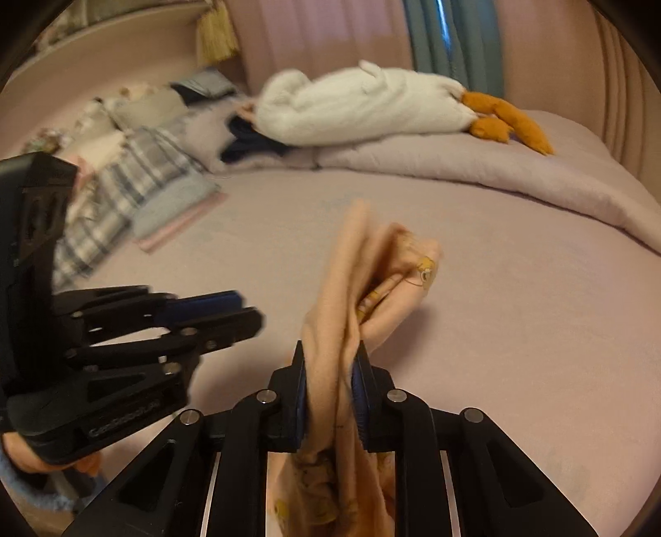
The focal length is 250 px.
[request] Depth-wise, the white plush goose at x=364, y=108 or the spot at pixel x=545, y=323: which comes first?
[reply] The spot at pixel x=545, y=323.
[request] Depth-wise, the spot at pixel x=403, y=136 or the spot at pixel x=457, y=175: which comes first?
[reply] The spot at pixel x=457, y=175.
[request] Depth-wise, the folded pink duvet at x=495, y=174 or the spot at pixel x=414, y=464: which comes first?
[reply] The spot at pixel x=414, y=464.
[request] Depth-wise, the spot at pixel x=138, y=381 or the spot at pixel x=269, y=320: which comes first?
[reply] The spot at pixel x=138, y=381.
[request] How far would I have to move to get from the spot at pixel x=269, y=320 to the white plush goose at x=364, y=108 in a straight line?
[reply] 47.3 cm.
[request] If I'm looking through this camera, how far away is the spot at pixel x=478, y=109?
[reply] 45.9 cm.
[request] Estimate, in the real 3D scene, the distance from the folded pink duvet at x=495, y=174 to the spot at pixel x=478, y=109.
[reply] 26.1 cm.
